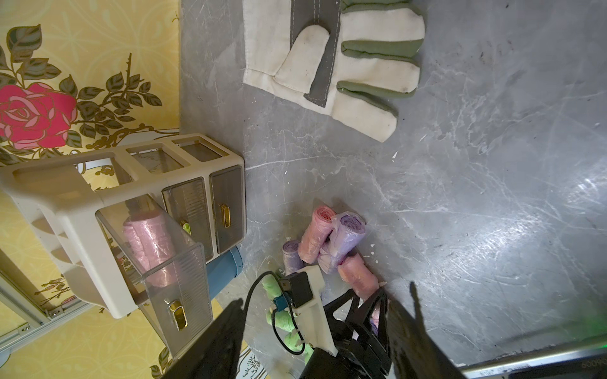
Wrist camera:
Which of the gold handle seen at (224, 207) or the crinkled pink roll seen at (319, 229) is nearest the gripper's fingertips?
A) the gold handle B) the crinkled pink roll
B

